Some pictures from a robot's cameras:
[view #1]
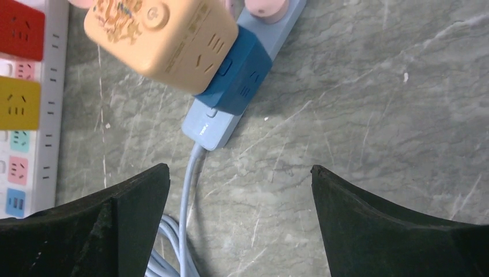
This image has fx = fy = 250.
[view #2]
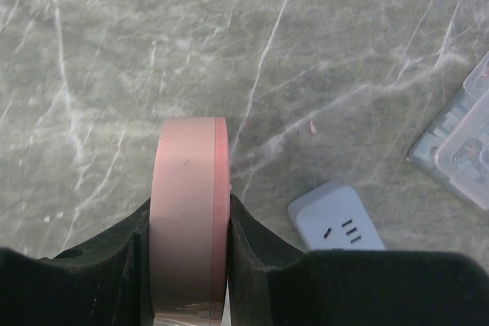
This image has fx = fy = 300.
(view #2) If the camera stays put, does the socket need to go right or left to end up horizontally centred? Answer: left
